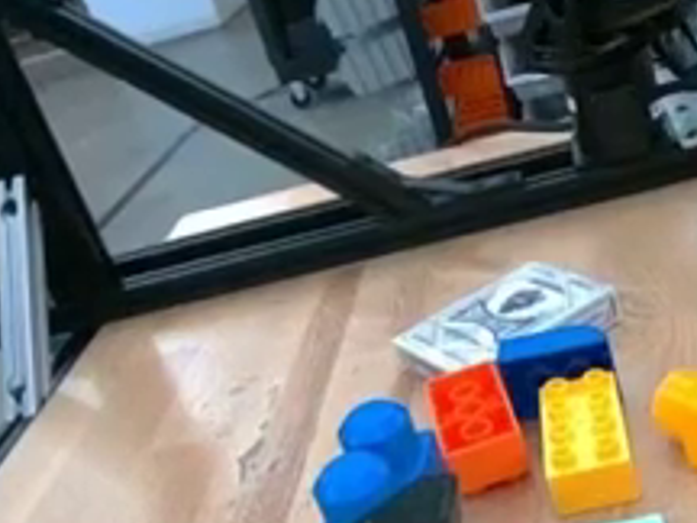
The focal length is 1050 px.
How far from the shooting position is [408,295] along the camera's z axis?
602mm

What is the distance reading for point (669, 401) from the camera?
1.223 ft

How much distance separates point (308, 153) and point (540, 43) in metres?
0.155

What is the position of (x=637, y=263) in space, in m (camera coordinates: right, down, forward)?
(0.155, 0.001, 0.545)

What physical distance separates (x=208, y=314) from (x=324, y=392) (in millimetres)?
168

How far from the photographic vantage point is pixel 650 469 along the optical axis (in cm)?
38.4

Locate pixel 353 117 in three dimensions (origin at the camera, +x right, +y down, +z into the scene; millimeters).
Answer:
(32, -463, 3492)

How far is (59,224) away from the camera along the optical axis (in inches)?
27.46

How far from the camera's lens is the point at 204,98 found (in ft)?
2.126

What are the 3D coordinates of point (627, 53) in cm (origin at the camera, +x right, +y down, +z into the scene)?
(16.6, -12.3, 61.0)

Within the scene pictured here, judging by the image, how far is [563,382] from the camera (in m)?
0.419

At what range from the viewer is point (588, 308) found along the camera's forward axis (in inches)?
18.87

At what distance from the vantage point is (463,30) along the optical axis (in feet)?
8.641

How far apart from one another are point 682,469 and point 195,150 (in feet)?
12.300

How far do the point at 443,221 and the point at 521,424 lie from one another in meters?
0.237

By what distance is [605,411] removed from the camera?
0.390 meters

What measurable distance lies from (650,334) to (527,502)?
0.405 ft
